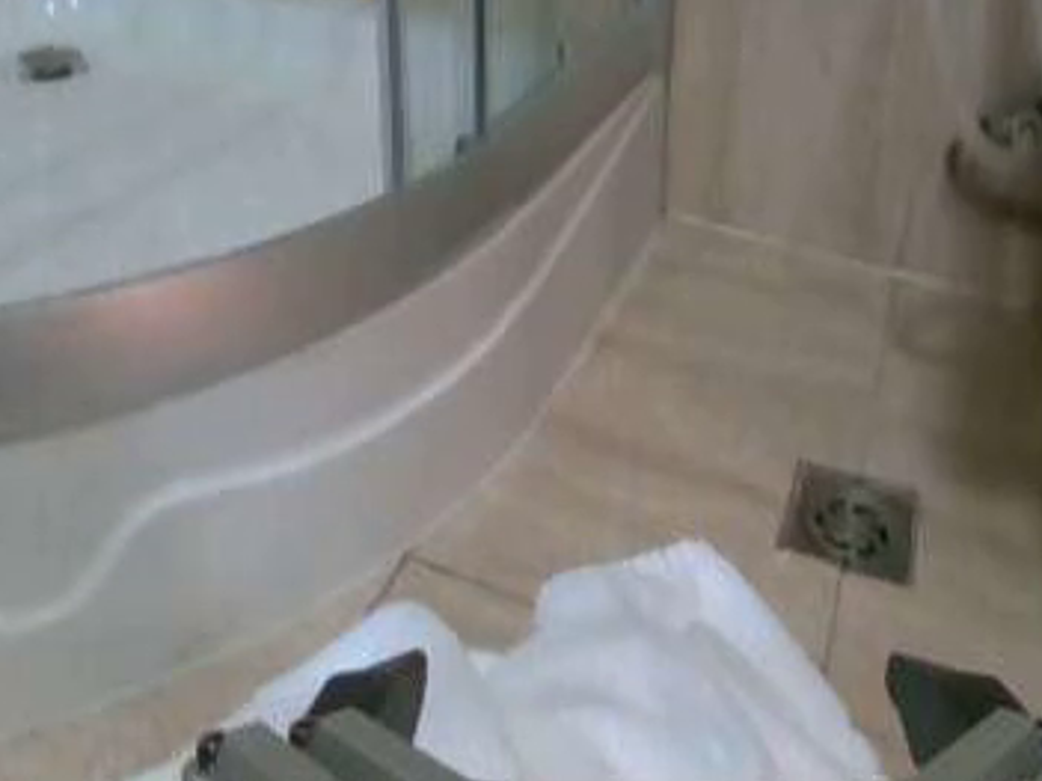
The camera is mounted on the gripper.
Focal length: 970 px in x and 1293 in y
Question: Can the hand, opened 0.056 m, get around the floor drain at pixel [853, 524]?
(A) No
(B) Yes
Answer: A

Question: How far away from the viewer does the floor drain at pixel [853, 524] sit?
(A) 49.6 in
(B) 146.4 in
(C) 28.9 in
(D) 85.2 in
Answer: C

